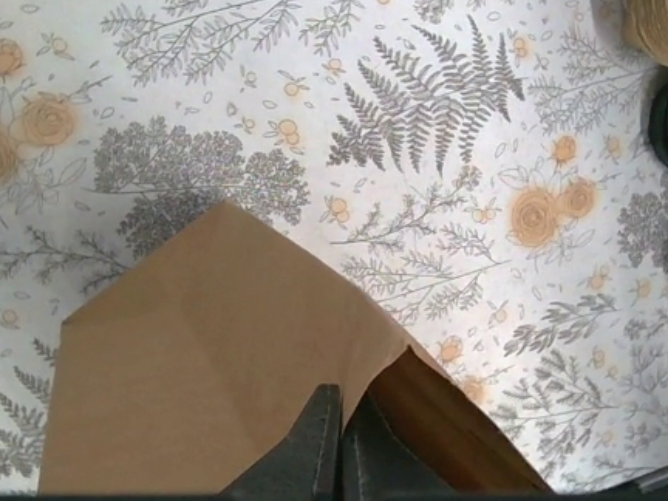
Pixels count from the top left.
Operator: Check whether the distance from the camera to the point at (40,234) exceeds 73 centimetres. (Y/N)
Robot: N
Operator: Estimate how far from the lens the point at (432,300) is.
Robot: approximately 47.3 centimetres
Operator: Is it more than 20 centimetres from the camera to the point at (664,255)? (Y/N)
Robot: Y
